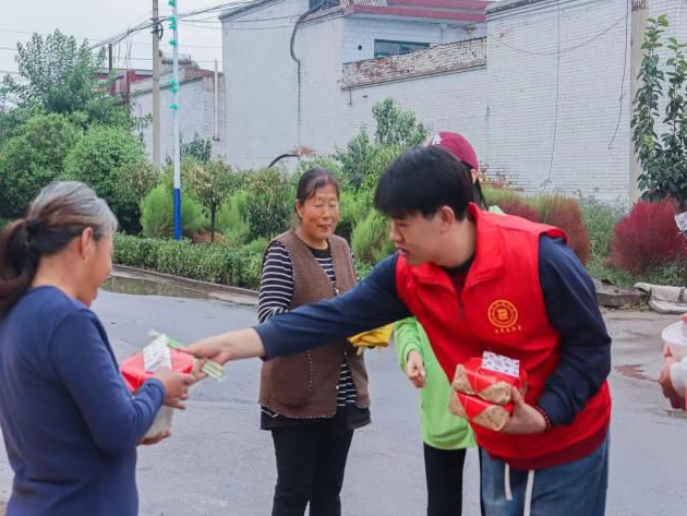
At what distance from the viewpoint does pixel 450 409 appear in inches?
109

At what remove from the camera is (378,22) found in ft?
99.4

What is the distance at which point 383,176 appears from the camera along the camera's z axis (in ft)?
9.39

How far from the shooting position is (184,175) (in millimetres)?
23411

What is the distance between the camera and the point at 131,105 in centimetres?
3954

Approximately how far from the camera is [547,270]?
9.00 ft

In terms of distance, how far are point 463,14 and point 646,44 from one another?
59.9 ft

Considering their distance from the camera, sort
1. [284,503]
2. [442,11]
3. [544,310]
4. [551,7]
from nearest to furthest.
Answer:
[544,310], [284,503], [551,7], [442,11]

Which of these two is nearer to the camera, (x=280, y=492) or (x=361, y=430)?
(x=280, y=492)

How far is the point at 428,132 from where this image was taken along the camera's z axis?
24.6 metres

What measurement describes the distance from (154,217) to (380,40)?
10.2 metres

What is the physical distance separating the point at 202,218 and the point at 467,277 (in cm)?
2208

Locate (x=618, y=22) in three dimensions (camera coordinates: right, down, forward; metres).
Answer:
(5.53, -4.73, 19.92)

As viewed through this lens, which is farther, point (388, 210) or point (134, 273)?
point (134, 273)

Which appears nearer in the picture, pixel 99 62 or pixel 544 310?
pixel 544 310

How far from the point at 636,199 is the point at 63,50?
23.4 meters

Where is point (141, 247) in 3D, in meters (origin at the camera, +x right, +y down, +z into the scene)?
(-4.58, -0.25, 22.49)

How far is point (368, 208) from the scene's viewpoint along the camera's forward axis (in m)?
18.6

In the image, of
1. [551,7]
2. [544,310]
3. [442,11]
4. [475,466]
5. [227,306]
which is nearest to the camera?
[544,310]

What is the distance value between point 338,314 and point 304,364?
0.81m

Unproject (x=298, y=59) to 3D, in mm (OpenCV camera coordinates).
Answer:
(-1452, -6366, 31849)

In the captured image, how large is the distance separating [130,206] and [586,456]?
2468cm

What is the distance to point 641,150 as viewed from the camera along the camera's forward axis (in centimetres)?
1431
